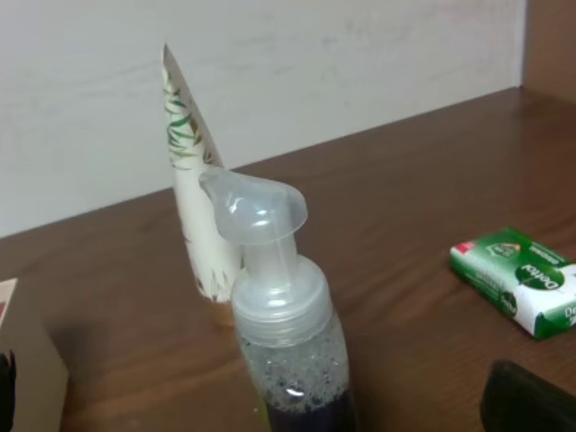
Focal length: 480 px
1. Which object, the point at <148, 318> or the point at <224, 390>, has more distance to the camera?
The point at <148, 318>.
2. Depth check: which is nearer the camera, the point at <355, 177> or the point at <141, 409>?
The point at <141, 409> is closest.
3. I want to know how far the point at <409, 210> is from the point at <224, 390>. (in centimeters) No need to be exact.
~26 centimeters
4. Pick the nearer of the point at <409, 210> and the point at <477, 296>.
The point at <477, 296> sits closer.
5. how far away is the point at <450, 15> from the camera in this shot
(in centimeters) No need to be exact.
Roughly 65 centimeters.
